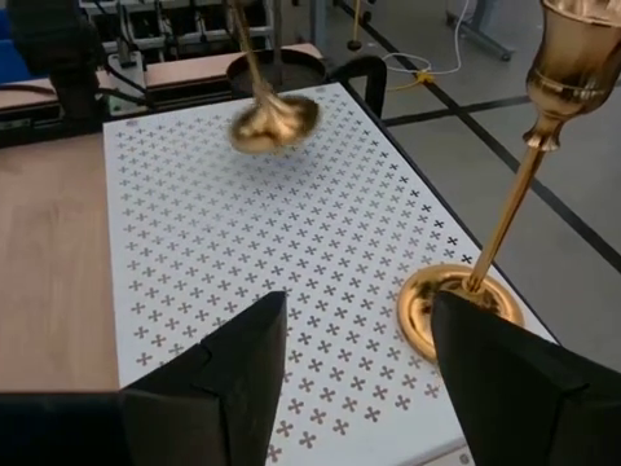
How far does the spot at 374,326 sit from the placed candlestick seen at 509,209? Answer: 94 mm
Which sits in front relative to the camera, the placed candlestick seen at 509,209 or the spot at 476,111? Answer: The placed candlestick seen at 509,209
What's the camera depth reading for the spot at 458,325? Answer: 88 mm
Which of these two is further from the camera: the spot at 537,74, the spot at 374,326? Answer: The spot at 374,326
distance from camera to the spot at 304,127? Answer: 301 mm
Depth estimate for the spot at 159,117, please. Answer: 359 mm
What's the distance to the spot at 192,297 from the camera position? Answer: 235 mm
